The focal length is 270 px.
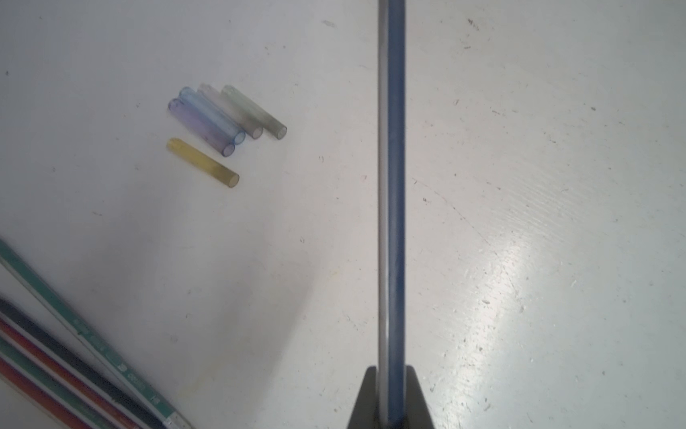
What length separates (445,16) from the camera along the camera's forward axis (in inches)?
8.20

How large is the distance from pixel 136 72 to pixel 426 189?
0.219 meters

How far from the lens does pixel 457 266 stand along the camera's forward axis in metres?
0.184

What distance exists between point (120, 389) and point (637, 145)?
1.329 feet

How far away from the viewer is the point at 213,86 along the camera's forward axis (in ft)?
0.684

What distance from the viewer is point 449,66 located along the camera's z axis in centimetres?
20.3

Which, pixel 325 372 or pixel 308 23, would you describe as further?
pixel 308 23

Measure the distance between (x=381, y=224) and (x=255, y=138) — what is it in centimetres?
15.4

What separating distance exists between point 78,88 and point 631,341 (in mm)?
427

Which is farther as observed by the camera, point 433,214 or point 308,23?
point 308,23

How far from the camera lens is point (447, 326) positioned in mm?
179

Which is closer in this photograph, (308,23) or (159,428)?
(159,428)

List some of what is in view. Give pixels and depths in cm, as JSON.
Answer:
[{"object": "yellow cover", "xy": [203, 163], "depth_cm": 20.1}]

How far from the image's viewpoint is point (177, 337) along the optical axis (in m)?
0.188

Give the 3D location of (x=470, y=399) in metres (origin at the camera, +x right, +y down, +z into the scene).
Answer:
(0.088, 0.119, 0.172)

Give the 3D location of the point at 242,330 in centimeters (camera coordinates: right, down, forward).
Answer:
(-6.5, 7.3, 18.6)

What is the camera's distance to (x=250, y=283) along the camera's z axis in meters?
0.190

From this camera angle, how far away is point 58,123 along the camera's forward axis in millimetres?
211
